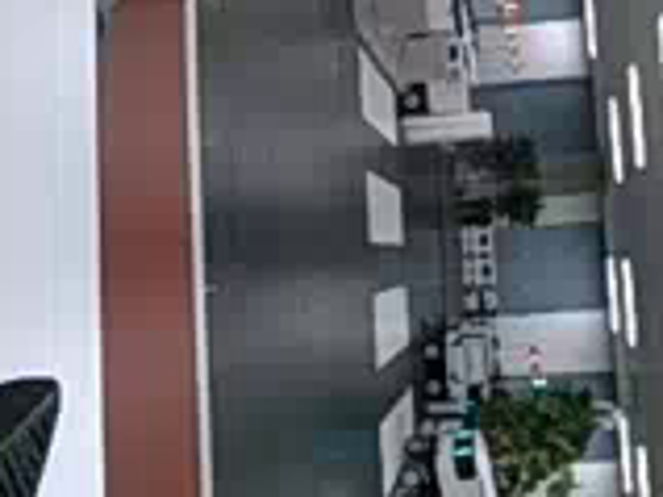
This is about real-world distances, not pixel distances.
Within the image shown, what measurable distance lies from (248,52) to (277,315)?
3.890 ft

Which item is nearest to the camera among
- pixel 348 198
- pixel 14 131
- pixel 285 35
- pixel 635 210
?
pixel 14 131

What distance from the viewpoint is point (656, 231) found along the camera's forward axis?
355.24 inches

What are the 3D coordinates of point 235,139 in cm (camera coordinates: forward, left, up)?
(369.8, 38.0, 44.7)

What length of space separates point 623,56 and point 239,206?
6.81 m

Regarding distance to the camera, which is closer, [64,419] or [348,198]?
[64,419]

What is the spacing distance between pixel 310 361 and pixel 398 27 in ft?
11.17

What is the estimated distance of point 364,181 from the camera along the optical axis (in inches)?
269.03

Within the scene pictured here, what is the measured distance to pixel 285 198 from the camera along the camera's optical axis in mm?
4462

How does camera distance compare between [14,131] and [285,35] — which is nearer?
[14,131]

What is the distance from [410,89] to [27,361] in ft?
29.20

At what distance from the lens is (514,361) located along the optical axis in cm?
1032.3

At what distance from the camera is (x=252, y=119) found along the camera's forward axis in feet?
13.08

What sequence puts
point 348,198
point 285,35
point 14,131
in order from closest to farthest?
point 14,131 < point 285,35 < point 348,198

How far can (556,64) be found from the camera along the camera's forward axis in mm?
10195

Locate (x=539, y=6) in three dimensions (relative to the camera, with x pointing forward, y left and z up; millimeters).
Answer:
(10263, -2458, 2845)

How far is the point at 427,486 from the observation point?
755.4cm

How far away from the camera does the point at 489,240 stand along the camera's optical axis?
10417 millimetres

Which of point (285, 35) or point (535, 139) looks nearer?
point (285, 35)

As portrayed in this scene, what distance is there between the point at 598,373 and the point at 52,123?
10.15 meters

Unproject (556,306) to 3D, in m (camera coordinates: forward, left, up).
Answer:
(10.198, -2.568, -0.649)

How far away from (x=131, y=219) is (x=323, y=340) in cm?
256.7

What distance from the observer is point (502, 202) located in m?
10.40
